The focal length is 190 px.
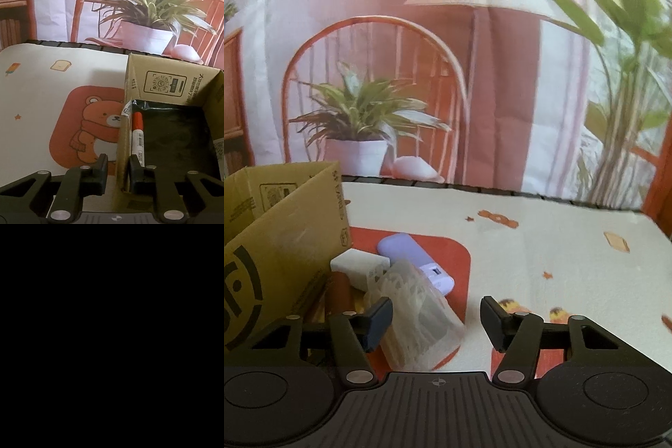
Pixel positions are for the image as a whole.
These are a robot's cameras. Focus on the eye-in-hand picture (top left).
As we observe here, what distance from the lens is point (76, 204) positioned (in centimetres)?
6.4

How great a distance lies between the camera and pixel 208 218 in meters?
0.05

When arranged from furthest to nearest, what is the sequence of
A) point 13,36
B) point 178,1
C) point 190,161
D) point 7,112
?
point 13,36 > point 178,1 > point 7,112 > point 190,161

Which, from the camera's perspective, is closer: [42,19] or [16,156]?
[16,156]

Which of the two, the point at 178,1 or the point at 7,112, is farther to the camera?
the point at 178,1

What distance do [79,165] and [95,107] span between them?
113mm

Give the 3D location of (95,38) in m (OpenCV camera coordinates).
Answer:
(-0.049, -0.207, 0.510)

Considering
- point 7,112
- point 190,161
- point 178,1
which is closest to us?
point 190,161

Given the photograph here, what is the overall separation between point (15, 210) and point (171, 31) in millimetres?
515

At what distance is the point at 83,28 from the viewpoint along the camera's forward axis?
19.51 inches

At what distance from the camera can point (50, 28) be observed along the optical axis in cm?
50.1

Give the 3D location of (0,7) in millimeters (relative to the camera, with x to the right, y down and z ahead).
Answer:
(-347, -322, 456)

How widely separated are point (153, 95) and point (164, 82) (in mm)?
29

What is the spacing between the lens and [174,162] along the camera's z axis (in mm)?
238

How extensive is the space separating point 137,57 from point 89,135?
13.3cm

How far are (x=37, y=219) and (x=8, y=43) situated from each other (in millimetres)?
642

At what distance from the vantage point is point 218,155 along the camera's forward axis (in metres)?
0.23

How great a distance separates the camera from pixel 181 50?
0.50 m

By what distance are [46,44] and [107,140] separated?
374 mm

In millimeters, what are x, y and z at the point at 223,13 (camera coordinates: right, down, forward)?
(288, -257, 388)

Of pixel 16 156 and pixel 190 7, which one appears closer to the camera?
pixel 16 156

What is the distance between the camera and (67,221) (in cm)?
5.5

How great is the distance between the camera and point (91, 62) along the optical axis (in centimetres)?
43.5
